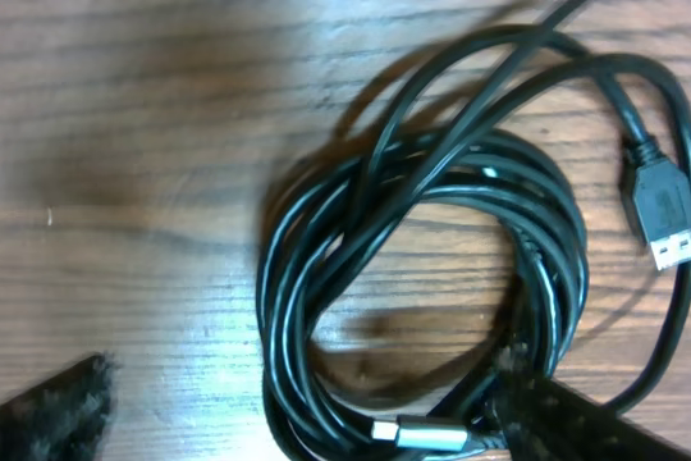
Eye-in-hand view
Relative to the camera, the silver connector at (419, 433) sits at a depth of 0.135 meters.
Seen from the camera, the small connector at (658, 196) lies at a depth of 0.135 meters.
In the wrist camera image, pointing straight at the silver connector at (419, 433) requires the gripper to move down.
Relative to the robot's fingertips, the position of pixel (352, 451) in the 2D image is lower.
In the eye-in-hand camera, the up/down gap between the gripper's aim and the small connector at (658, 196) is 0.023 meters up.
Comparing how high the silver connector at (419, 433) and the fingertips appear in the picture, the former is lower.
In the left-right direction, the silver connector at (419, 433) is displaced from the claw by 0.037 meters to the right.
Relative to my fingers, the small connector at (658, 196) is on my right.
